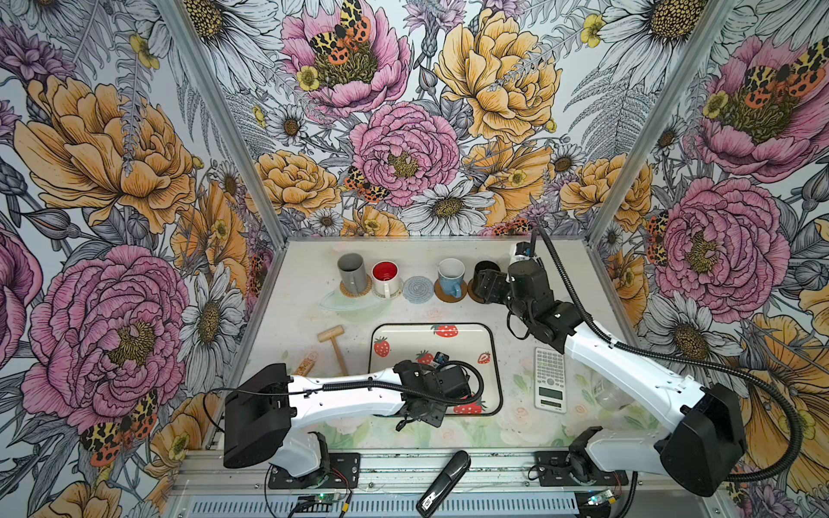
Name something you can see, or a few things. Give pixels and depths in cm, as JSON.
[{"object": "scratched brown wooden coaster", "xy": [470, 286], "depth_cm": 108.9}, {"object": "white calculator", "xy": [550, 388], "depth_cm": 86.5}]
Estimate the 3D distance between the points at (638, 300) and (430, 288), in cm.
65.7
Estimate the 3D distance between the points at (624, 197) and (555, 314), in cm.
75.8
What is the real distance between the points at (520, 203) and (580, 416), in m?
0.699
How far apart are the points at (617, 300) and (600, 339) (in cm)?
71.9
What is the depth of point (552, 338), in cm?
57.1
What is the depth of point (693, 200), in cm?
82.5
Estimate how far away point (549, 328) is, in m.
0.572
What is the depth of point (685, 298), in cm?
84.8
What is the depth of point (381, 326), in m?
0.984
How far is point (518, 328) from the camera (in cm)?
100.6
